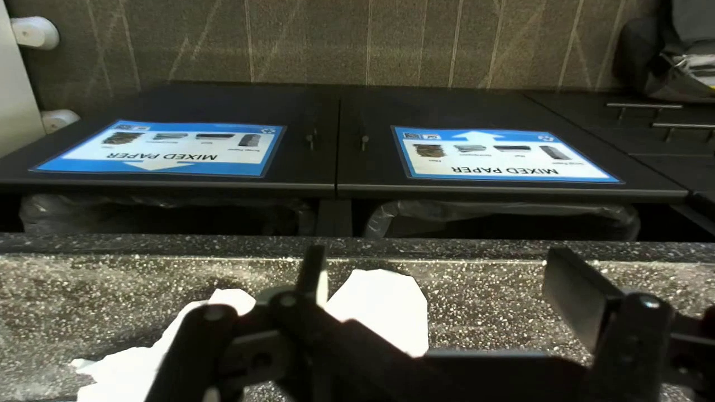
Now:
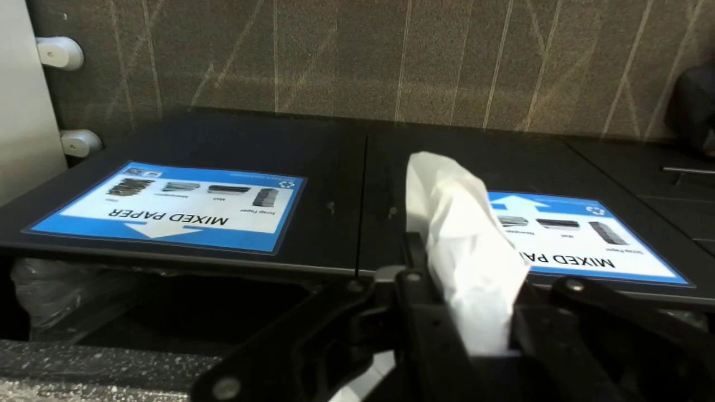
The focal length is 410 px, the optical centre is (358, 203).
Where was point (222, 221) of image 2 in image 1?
[212, 157]
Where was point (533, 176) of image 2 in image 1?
[492, 118]
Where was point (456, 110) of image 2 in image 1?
[423, 71]
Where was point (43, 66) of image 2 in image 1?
[20, 46]
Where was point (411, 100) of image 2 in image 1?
[380, 63]
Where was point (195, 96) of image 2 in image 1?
[172, 70]
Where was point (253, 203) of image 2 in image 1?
[239, 144]
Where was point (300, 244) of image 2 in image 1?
[284, 169]
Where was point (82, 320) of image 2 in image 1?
hidden
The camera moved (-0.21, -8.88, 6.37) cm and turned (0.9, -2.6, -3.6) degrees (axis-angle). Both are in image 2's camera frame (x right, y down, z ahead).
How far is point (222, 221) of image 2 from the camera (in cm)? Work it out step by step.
In image 1: (212, 157)
Lens distortion: small
With the camera's turn undone = (212, 157) rotated by (-0.9, 2.6, 3.6) degrees = (236, 156)
Parallax in y = 156 − 221 = -65 px
Pixels from centre = 156 − 203 = -47 px
Depth = (focal length × move down − pixels from centre × move ahead) / parallax = (410 × (-8.88) − (-47) × 6.37) / (-65) = (-3640.8 − (-299.39)) / (-65) = -3341.41 / (-65) = 51.4 cm
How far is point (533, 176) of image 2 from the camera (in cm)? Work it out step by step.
In image 1: (492, 118)
Lens distortion: small
With the camera's turn undone = (492, 118) rotated by (-0.9, 2.6, 3.6) degrees = (517, 133)
Parallax in y = 133 − 176 = -43 px
Pixels from centre = 133 − 203 = -70 px
Depth = (focal length × move down − pixels from centre × move ahead) / parallax = (410 × (-8.88) − (-70) × 6.37) / (-43) = (-3640.8 − (-445.9)) / (-43) = -3194.9 / (-43) = 74.3 cm
